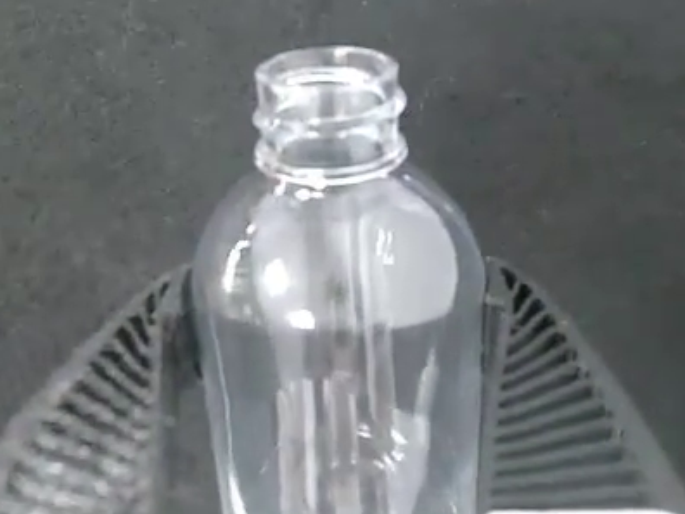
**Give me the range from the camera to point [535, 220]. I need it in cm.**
20.5 centimetres.

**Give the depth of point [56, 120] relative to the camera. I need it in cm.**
22.4 centimetres.

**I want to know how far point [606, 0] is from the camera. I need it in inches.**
8.5 inches.

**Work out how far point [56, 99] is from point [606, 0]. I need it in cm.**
15.9 centimetres.

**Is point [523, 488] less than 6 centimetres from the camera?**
No.

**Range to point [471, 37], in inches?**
8.5 inches.

